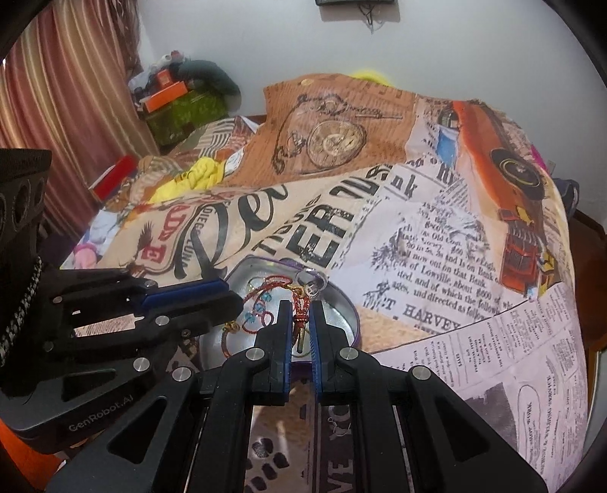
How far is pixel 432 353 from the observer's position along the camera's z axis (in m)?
0.132

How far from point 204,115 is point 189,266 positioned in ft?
4.992

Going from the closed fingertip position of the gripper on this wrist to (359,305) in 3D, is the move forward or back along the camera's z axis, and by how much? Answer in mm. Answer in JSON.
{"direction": "forward", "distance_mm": 43}

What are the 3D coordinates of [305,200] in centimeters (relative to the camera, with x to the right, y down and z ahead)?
(1.2, -6.2, 28.1)

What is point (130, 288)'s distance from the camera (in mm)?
109

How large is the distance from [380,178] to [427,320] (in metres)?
0.189

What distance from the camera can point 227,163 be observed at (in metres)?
0.618

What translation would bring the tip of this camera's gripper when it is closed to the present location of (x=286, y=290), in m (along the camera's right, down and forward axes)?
(-0.008, -0.009, 0.032)

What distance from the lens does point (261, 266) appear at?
0.572 feet

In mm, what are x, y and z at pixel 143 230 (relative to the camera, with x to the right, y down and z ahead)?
(-225, -31, 293)

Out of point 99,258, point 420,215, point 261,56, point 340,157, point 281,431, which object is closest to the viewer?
point 281,431

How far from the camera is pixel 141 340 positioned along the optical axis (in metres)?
0.078

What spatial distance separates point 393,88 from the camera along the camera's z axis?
540 millimetres

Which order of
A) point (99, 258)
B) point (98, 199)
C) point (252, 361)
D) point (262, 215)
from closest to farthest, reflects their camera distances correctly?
point (252, 361) < point (262, 215) < point (99, 258) < point (98, 199)

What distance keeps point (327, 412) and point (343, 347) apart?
0.243ft

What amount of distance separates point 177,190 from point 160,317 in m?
0.476

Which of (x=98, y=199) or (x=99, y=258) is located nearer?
(x=99, y=258)

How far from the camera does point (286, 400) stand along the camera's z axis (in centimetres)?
6.7

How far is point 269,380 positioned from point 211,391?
0.066ft

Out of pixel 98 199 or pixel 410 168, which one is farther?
pixel 98 199

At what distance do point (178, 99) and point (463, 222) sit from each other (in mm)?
1590

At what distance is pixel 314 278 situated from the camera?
6.28 inches

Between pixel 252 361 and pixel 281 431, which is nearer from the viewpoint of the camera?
pixel 252 361

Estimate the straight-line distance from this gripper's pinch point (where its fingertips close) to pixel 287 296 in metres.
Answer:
0.029

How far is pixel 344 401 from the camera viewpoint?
0.220 feet

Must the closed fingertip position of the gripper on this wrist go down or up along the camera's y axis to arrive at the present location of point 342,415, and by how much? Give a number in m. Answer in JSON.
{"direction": "down", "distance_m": 0.067}

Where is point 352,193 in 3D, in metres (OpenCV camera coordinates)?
(0.062, -0.062, 0.246)
